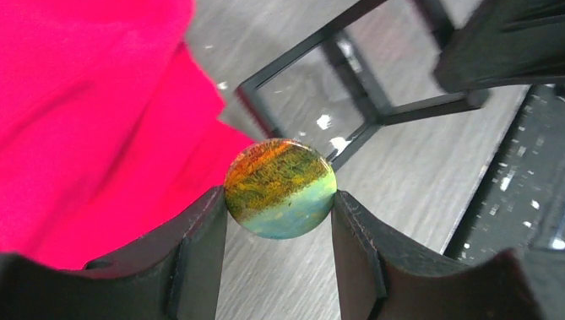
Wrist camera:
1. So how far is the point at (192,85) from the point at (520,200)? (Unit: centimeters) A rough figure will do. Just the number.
25
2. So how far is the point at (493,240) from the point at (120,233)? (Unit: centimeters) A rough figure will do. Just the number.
25
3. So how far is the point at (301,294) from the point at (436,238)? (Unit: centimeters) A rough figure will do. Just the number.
10
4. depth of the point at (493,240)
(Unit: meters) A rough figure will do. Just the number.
0.26
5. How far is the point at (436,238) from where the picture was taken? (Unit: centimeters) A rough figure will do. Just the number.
25
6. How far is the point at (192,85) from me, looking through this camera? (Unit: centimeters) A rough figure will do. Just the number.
21
